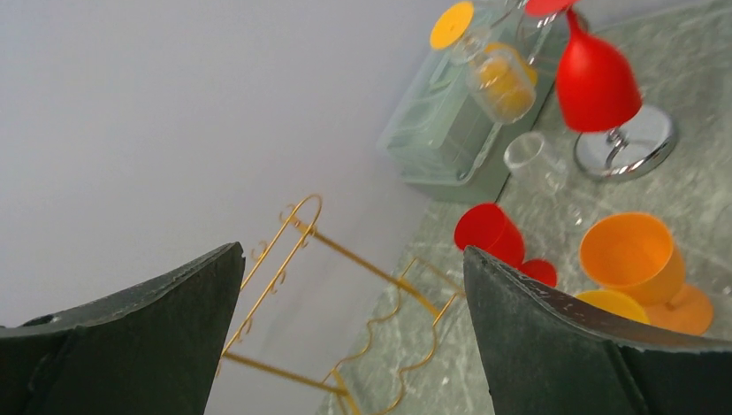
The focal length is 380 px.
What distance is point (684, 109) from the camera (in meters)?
0.584

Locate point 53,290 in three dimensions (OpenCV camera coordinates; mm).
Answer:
(-485, 129, 587)

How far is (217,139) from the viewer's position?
2.241 ft

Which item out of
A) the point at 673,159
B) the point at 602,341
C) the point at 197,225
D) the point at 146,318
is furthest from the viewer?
the point at 197,225

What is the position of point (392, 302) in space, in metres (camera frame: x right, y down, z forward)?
(0.058, 0.208, 0.841)

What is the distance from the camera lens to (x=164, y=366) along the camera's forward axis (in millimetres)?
93

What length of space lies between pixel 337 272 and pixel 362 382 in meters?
0.229

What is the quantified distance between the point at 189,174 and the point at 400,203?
453 mm

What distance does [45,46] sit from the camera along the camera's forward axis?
552mm

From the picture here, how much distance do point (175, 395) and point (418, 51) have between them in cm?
89.0

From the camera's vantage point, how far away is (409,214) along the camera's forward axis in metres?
0.906

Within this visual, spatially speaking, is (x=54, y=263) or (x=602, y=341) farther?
(x=54, y=263)

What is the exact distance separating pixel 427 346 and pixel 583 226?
0.341 m

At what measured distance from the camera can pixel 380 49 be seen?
824 mm

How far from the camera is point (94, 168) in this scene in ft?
1.954

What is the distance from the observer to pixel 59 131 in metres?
0.568

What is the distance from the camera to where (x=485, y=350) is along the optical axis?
12.1cm

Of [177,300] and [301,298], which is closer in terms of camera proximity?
[177,300]

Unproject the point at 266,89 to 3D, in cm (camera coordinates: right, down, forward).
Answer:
(-18.6, -22.0, 71.6)

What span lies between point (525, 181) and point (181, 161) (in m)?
0.564

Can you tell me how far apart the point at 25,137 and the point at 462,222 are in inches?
25.64

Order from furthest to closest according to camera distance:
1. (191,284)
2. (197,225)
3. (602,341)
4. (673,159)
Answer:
(197,225), (673,159), (191,284), (602,341)

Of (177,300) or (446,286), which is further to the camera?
(446,286)
